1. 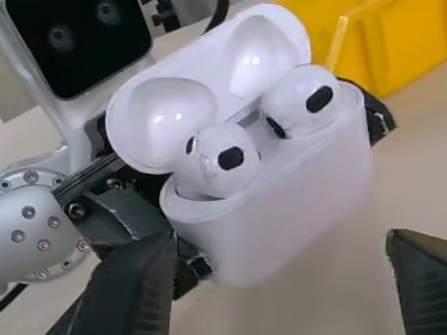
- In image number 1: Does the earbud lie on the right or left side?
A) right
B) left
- A
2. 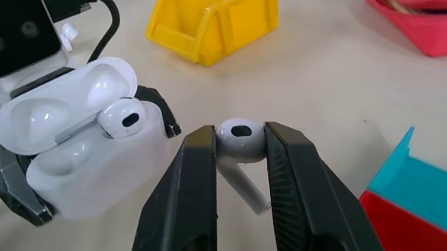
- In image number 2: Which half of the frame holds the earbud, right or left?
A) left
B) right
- A
